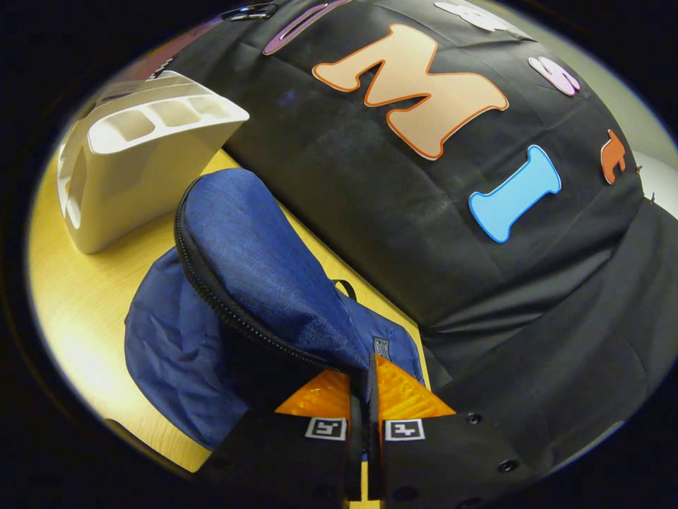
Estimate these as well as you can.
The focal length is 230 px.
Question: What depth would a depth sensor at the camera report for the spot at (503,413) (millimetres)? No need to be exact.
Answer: 411mm.

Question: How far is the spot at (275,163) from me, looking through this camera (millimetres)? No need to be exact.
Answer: 486mm.

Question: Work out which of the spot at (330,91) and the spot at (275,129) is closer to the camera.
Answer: The spot at (330,91).

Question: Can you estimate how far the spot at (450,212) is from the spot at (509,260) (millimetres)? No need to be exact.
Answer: 239mm.

